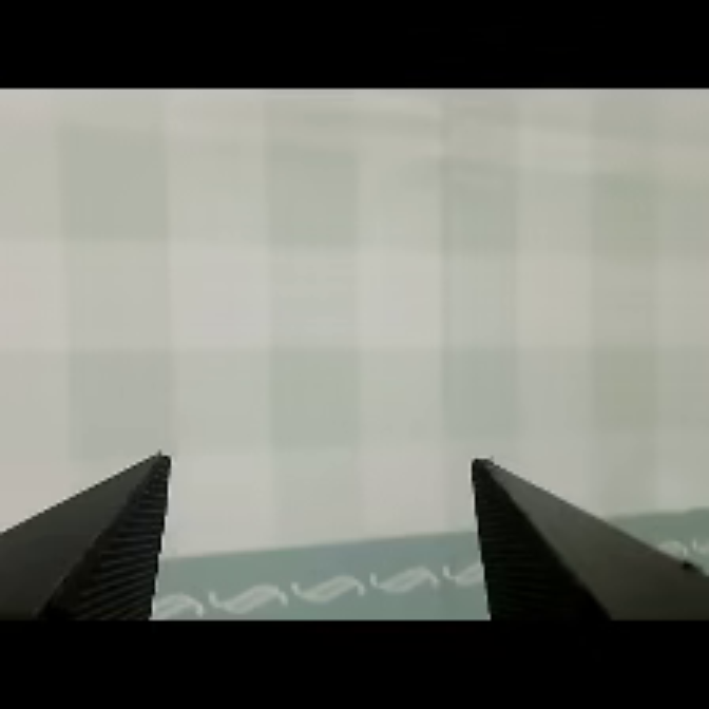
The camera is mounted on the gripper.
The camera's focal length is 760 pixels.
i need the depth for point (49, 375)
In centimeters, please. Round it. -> 28 cm
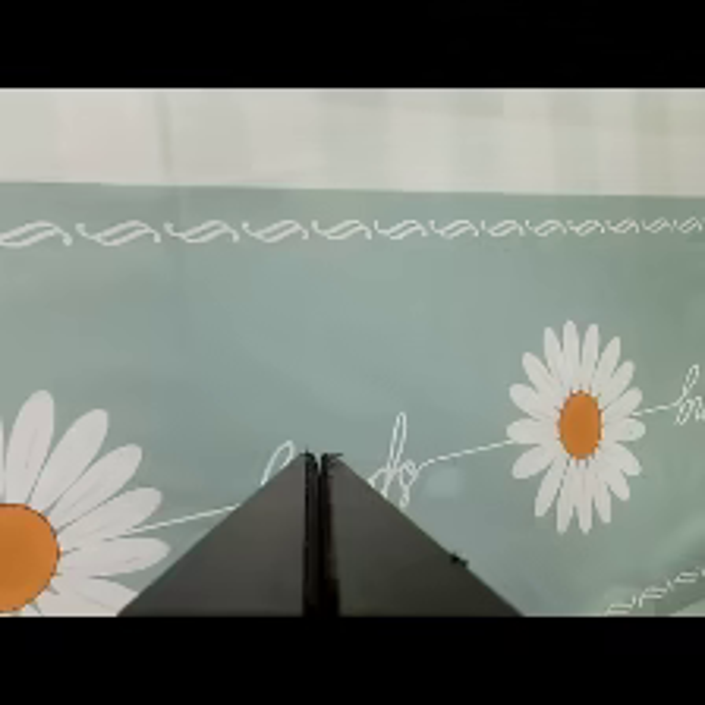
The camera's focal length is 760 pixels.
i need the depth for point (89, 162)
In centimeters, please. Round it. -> 28 cm
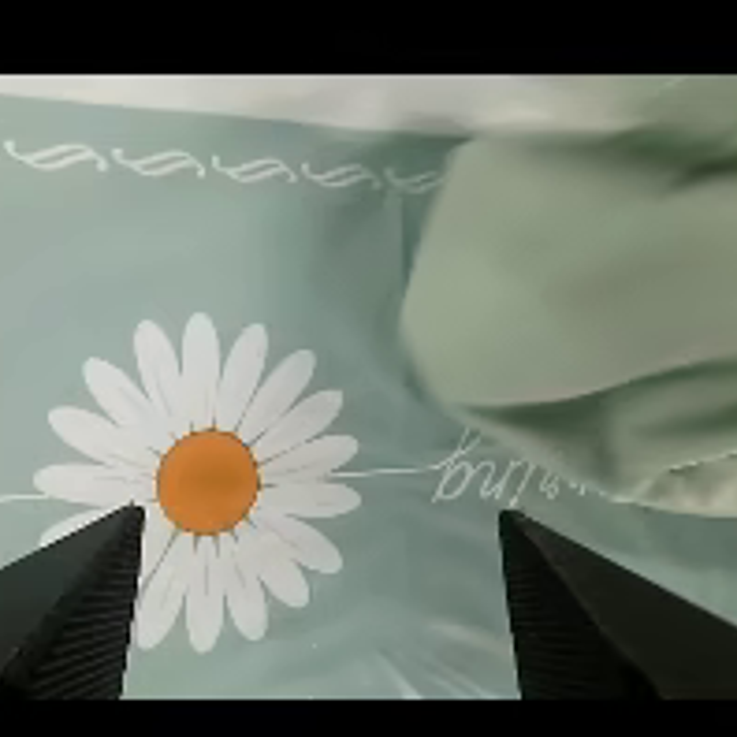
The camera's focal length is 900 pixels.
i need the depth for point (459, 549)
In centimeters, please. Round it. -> 36 cm
